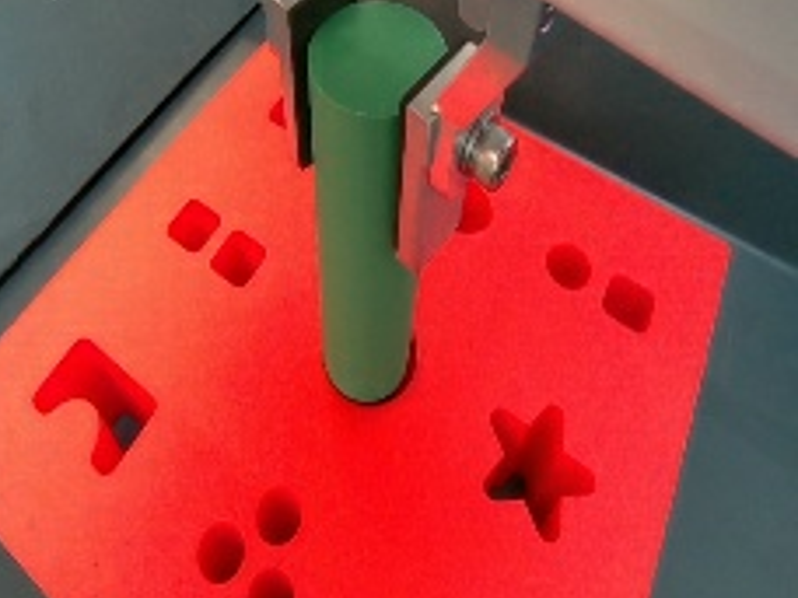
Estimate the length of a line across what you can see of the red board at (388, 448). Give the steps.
Physical span ≈ 23.9 cm
Edge pixels: (12, 331), (663, 534)
Apparent span = √((663 − 12)² + (534 − 331)²) = 682 px
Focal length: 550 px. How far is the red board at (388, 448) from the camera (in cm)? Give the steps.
Depth = focal length × physical span / apparent span = 550 × 23.9 / 682 = 19.3 cm
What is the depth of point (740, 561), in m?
0.218
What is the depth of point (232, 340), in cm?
20.7
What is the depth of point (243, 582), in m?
0.169
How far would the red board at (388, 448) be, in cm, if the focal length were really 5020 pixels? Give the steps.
Depth = focal length × physical span / apparent span = 5020 × 23.9 / 682 = 175.9 cm
